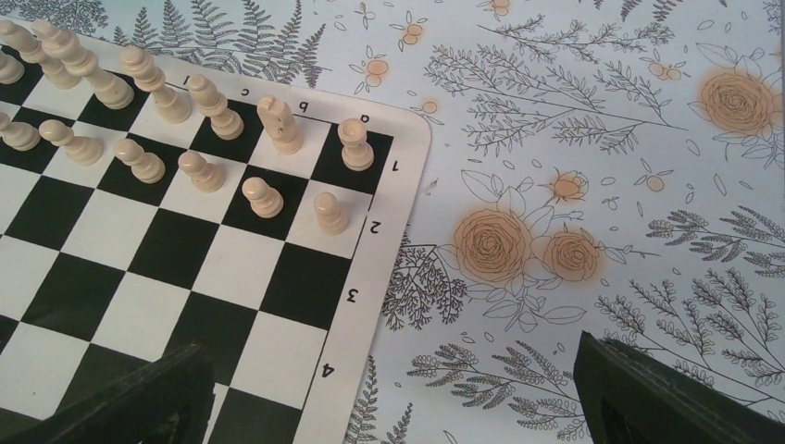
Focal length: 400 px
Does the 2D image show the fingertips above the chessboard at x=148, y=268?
no
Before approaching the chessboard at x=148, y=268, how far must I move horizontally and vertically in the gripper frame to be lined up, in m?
left by 0.132, down by 0.036
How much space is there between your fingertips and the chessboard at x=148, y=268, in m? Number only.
0.170
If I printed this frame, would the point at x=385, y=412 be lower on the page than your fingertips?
yes
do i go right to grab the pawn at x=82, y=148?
no
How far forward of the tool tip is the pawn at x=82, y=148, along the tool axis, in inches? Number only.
5.5
